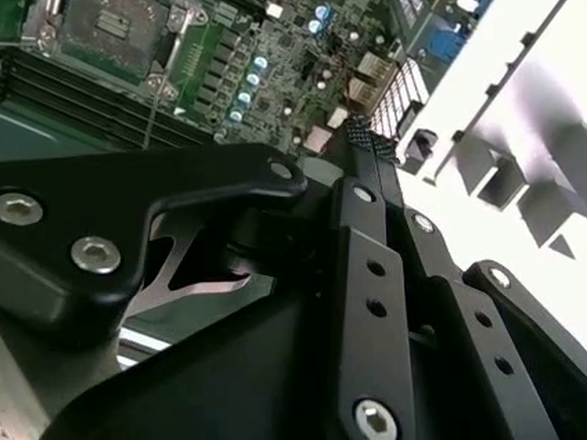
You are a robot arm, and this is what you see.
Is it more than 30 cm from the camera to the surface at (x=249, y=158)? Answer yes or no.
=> no
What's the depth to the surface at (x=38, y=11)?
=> 32.7 cm
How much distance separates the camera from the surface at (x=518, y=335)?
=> 10.5 cm
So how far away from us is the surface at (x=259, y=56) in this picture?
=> 34.1 cm
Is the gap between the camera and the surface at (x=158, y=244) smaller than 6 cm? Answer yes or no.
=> no
